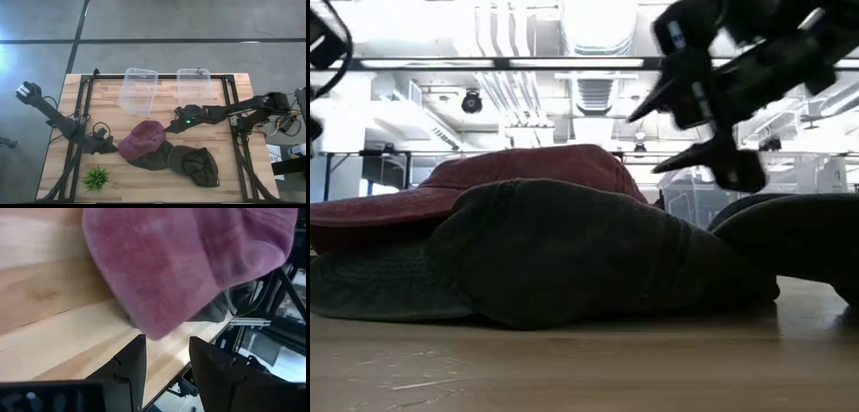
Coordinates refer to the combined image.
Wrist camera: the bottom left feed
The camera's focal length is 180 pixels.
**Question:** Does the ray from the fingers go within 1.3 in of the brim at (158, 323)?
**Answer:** yes

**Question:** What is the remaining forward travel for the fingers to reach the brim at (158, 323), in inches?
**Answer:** 2.8 in

